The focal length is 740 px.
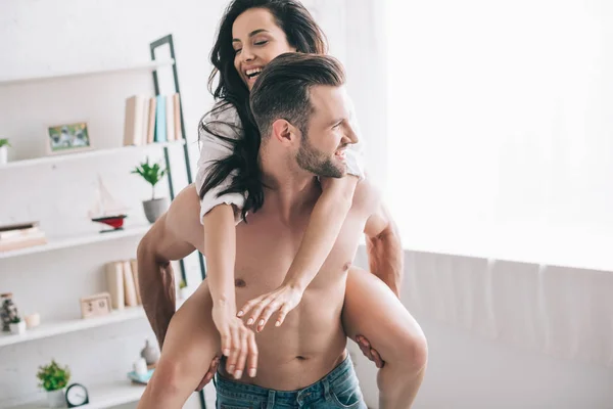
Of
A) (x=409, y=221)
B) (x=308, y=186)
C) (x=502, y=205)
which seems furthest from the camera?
(x=409, y=221)

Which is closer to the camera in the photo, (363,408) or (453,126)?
(363,408)

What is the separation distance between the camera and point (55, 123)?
314 centimetres

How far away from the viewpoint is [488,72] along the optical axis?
2561mm

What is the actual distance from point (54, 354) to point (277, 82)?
2.41 m

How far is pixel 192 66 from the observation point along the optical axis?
3395 mm

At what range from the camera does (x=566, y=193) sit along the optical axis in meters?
2.31

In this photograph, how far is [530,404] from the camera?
262 centimetres

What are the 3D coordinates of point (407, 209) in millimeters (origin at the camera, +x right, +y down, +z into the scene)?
(411, 19, 3016)

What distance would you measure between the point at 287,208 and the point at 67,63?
2056mm

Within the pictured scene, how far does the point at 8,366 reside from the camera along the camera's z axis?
312 cm

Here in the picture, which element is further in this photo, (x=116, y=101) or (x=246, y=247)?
(x=116, y=101)

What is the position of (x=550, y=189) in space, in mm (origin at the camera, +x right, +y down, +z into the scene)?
(778, -47, 2359)

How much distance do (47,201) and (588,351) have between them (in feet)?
7.23

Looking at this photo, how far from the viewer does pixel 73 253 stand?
323 cm

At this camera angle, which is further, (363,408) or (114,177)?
(114,177)

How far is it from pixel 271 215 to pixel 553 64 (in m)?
1.29

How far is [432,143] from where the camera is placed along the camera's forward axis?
2852 mm

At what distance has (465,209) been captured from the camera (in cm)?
273

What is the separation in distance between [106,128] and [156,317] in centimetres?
180

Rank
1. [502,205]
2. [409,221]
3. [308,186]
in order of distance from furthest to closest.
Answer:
[409,221] > [502,205] > [308,186]

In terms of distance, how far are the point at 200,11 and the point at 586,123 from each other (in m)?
1.87

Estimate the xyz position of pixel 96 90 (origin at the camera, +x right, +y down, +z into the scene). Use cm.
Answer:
(-91, -50, 322)
